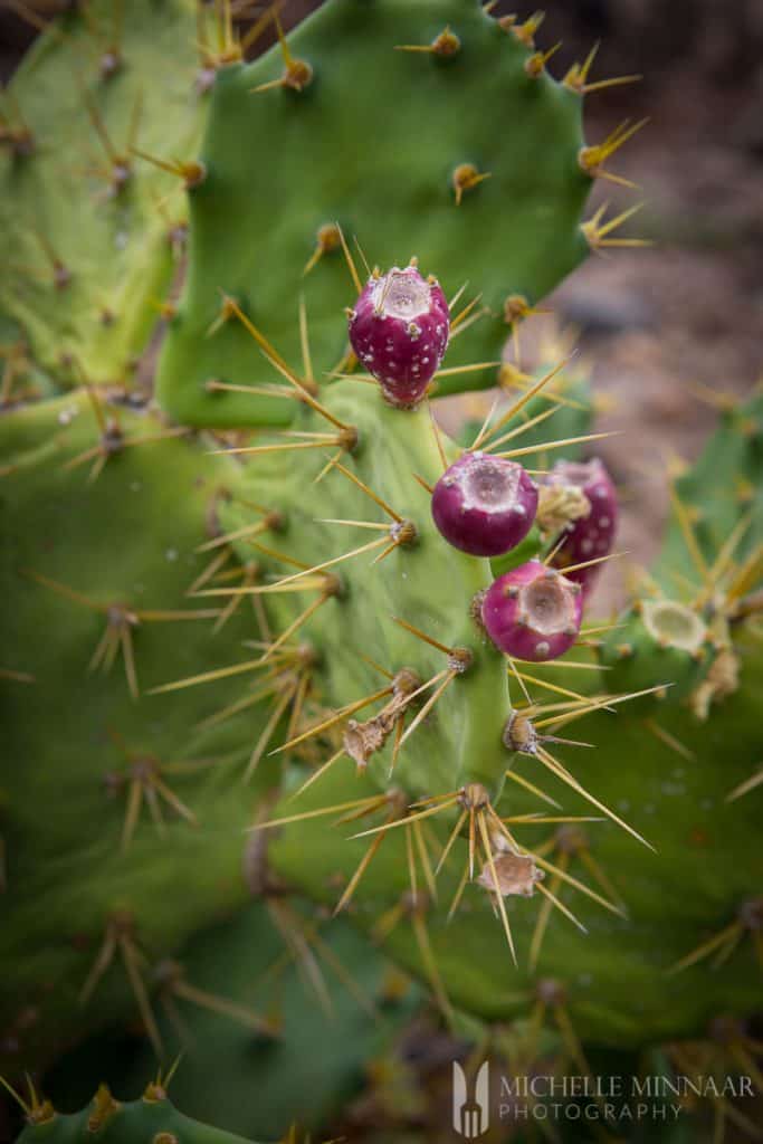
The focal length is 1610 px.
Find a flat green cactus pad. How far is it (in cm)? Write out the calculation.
Pixel: (383, 587)
Opposite edges: (312, 412), (459, 782)
Size in pixels = √((459 − 312)² + (782 − 412)²) = 398 px
Real size ≈ 12.1 cm
Depth = focal length × real size / size in pixels = 1610 × 12.1 / 398 = 48.9 cm
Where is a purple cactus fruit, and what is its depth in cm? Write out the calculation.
Pixel: (400, 333)
Opposite edges: (397, 267), (402, 409)
Size in pixels = √((402 − 397)² + (409 − 267)²) = 142 px
Real size ≈ 4.0 cm
Depth = focal length × real size / size in pixels = 1610 × 4.0 / 142 = 45.4 cm
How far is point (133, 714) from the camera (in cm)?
63.3
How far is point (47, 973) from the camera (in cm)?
64.0
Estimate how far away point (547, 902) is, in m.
0.592
